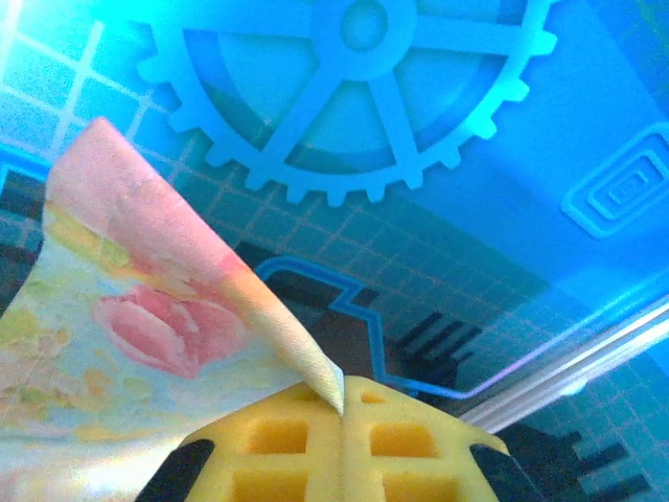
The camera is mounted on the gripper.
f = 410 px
Now find how far pixel column 24, row 400 is from pixel column 350, row 331. Report lengths in inches. 14.6
I'd like to know which is nearer the camera: pixel column 38, row 85 or pixel column 350, row 331. pixel column 38, row 85
What distance separates pixel column 414, row 200 from pixel column 517, row 405? Report lengths in inches. 20.1
the depth at pixel column 414, row 200? Report lengths in inches. 14.7
Give me the range from the camera to pixel column 24, row 400. Report lengths in inches. 6.0
Find the distance between pixel column 52, row 431 and the camera. Report lengths in inches. 6.2
Let me check the distance from pixel column 38, row 85 to pixel column 52, row 431. Report lengths in inches. 8.1
